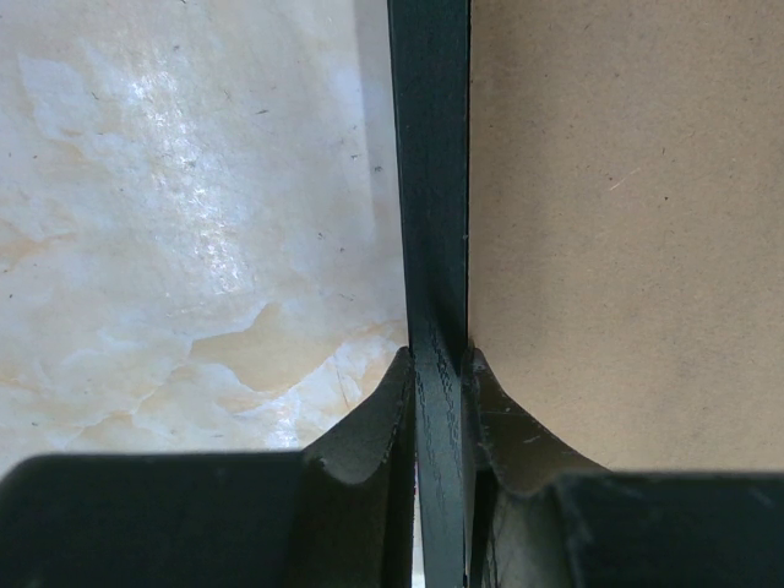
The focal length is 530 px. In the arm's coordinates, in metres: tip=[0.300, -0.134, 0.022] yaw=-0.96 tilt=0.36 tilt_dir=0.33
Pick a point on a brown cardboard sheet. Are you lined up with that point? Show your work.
Brown cardboard sheet: pixel (713, 135)
Where the gripper would land: (440, 348)
Error right in the image ≈ 0.064 m
Error up in the image ≈ 0.062 m
Image right, in the arm's axes = (cos(yaw), sin(yaw)) = (cos(-0.96), sin(-0.96)) = (0.574, -0.819)
Image up, in the arm's axes = (-sin(yaw), cos(yaw)) = (0.819, 0.574)
Move = error right × image right + error up × image up = 0.064 × (0.574, -0.819) + 0.062 × (0.819, 0.574) = (0.088, -0.017) m
New position = tip + move = (0.300, -0.134) + (0.088, -0.017) = (0.388, -0.151) m
Distance to move = √(0.088² + (-0.017)²) = 0.090 m
Lined up (within 0.02 m)? 0.090 ≥ 0.02, so no
